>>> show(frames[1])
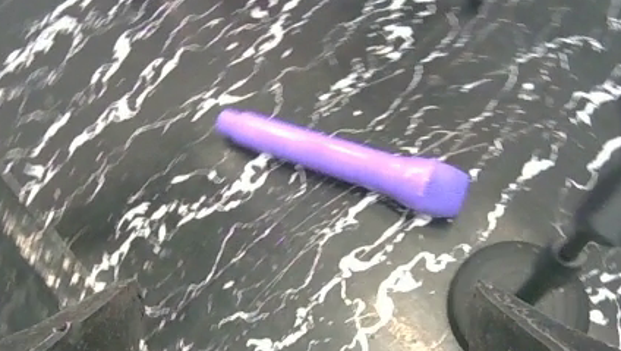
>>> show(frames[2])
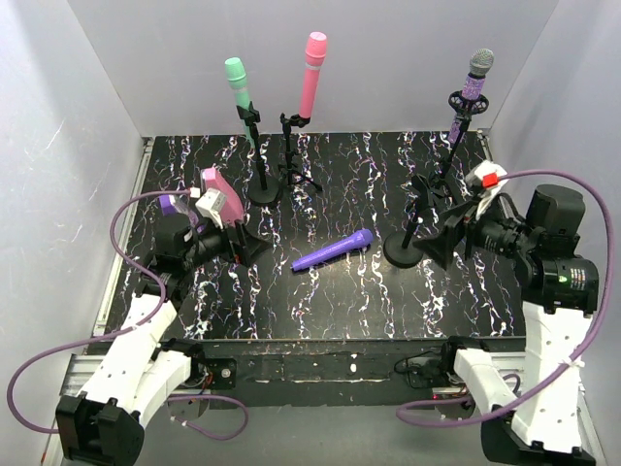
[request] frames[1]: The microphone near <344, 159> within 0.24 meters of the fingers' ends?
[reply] No
